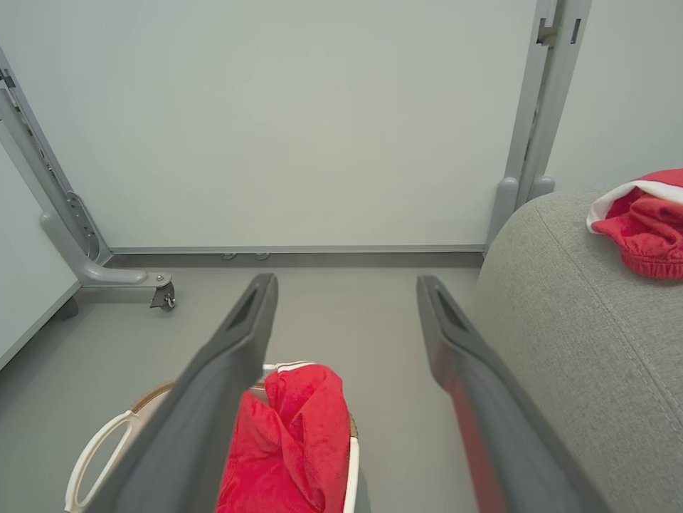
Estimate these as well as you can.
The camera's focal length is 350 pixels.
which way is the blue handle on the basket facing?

The visible basket handle is white, not blue, and it's on the left side.

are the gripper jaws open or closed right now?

The jaws are open, with a wide gap between them.

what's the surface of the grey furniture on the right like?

woven, speckled fabric

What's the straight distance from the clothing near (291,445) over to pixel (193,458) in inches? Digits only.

14.6

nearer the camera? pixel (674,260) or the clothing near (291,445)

pixel (674,260)

